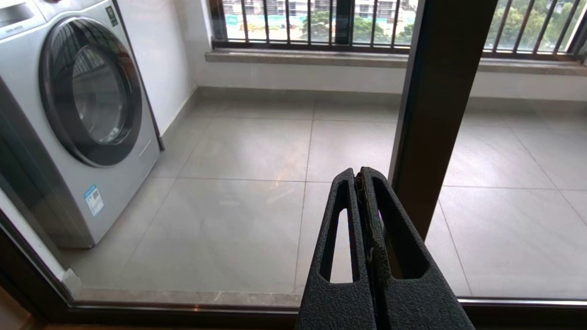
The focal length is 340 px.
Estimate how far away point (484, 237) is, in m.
1.352
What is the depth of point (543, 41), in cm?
207.3
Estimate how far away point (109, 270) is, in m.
1.195
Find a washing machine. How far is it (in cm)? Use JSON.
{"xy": [81, 140], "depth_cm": 108.3}
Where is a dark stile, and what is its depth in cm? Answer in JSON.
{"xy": [517, 42], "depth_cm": 208.2}
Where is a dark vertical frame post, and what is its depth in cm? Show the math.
Pixel: (440, 71)
Opposite edges: (401, 101), (461, 119)
Span in the image = √((461 − 401)² + (119 − 101)²) = 63 px
Actual span ≈ 10.3 cm
Distance = focal length × actual span / span in the image = 340 × 10.3 / 63 = 55.6 cm
